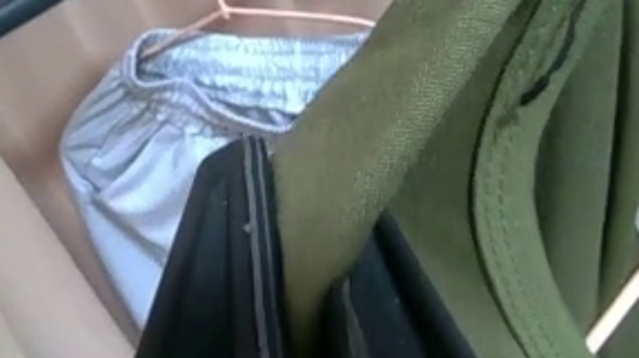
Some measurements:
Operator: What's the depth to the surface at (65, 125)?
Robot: 66.7 cm.
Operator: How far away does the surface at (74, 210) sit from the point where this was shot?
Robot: 66.6 cm.
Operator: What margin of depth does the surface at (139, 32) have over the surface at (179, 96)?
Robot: 11.5 cm.
